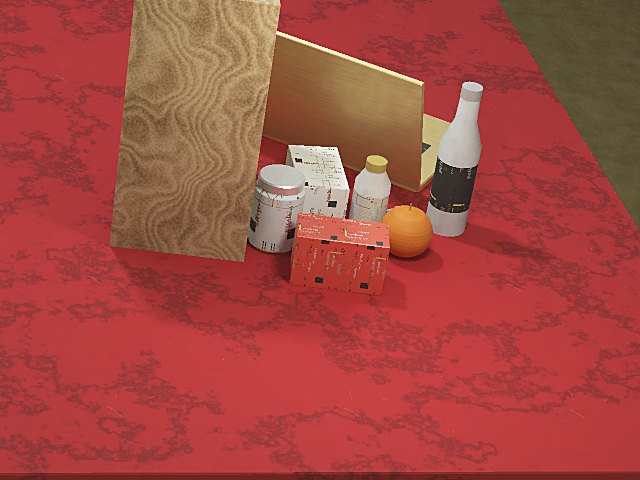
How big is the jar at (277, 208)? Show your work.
True span ≈ 12.5 cm
Edges: (270, 253), (284, 165)
Span in pixels = √((284 - 270)² + (253 - 165)²) = 89 px
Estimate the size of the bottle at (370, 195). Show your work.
True span ≈ 9.5 cm
Edges: (366, 220), (378, 156)
Span in pixels = √((378 - 366)² + (220 - 156)²) = 65 px
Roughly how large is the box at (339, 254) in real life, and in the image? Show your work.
True span ≈ 13.1 cm
Edges: (292, 248), (387, 260)
Span in pixels = √((387 - 292)² + (260 - 248)²) = 96 px
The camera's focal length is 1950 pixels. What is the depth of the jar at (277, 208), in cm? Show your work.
Distance = focal length × true span / span in pixels = 1950 × 12.5 / 89 = 273.9 cm
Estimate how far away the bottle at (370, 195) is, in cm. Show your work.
Distance = focal length × true span / span in pixels = 1950 × 9.5 / 65 = 285.0 cm
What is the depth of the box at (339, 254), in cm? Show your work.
Distance = focal length × true span / span in pixels = 1950 × 13.1 / 96 = 266.1 cm
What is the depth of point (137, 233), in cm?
269.4
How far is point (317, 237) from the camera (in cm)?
264.9
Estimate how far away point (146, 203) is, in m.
2.67
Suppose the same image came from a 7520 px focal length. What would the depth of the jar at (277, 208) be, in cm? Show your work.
Distance = focal length × true span / span in pixels = 7520 × 12.5 / 89 = 1056.2 cm
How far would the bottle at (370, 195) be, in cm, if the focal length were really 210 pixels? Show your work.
Distance = focal length × true span / span in pixels = 210 × 9.5 / 65 = 30.7 cm
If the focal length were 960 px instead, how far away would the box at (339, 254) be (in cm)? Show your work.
Distance = focal length × true span / span in pixels = 960 × 13.1 / 96 = 131.0 cm
